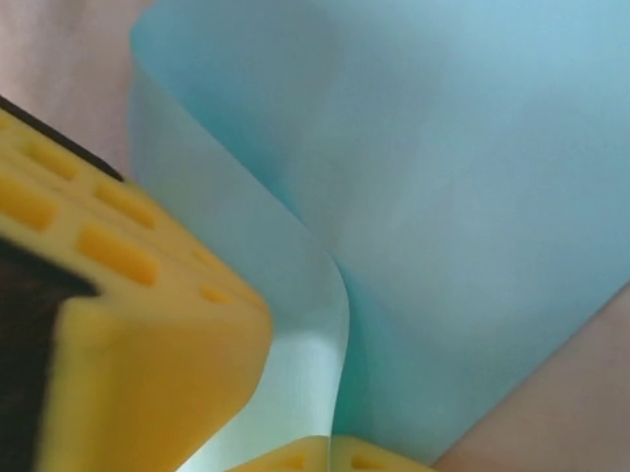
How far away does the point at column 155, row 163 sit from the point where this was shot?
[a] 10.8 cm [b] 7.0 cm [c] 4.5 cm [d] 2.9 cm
[a]

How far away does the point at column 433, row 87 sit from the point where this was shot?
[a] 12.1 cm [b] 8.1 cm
[b]

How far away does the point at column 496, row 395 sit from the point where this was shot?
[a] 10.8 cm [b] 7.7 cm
[b]

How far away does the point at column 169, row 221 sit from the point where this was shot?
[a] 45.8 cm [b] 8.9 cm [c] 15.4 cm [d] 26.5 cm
[b]

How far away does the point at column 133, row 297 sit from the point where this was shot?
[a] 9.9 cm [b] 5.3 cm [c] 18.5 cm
[b]

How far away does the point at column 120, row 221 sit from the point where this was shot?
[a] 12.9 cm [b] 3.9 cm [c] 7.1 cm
[c]

